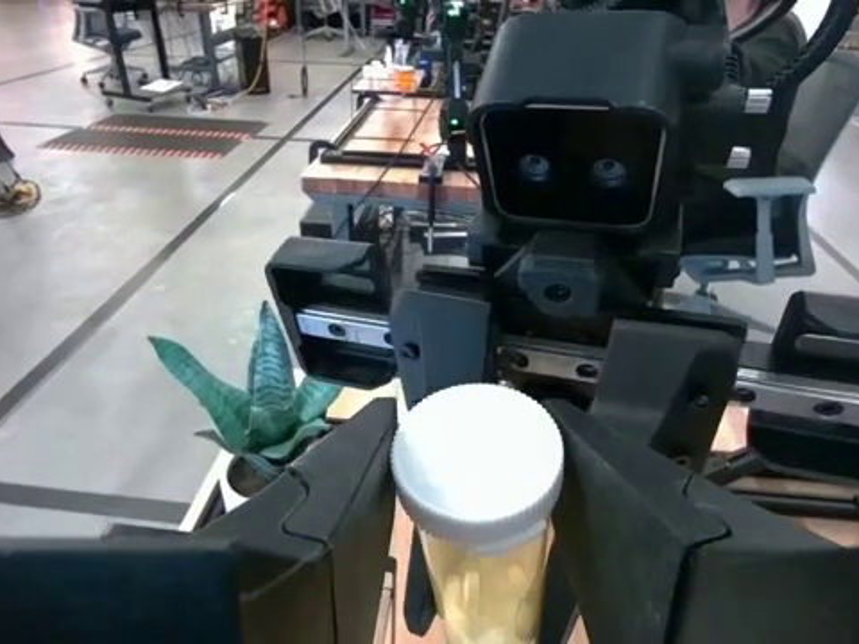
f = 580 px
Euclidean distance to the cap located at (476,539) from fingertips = 0.027 m
